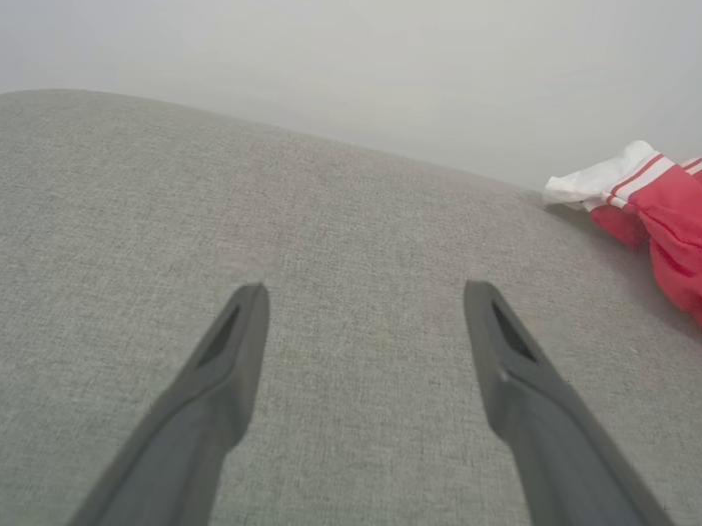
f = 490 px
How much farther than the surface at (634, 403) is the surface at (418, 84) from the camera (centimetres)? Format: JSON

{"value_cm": 29.7}

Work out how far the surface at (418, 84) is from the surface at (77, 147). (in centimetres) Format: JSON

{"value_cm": 35.7}

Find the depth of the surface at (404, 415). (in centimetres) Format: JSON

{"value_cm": 21.6}

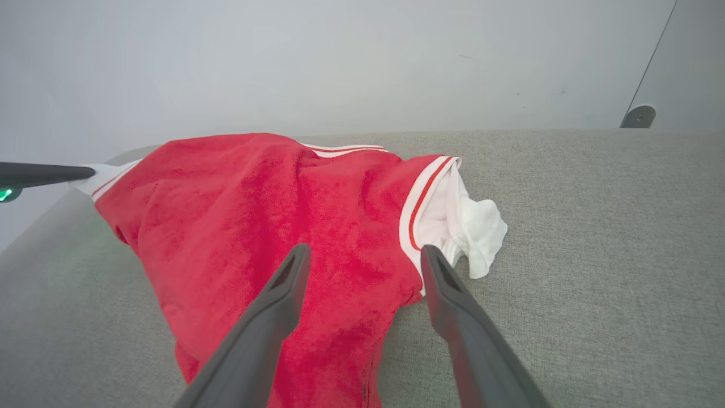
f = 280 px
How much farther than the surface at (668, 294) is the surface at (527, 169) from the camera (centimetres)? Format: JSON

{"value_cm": 9.9}

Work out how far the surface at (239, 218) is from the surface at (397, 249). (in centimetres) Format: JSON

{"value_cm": 11.0}

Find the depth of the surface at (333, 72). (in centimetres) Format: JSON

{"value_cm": 51.7}

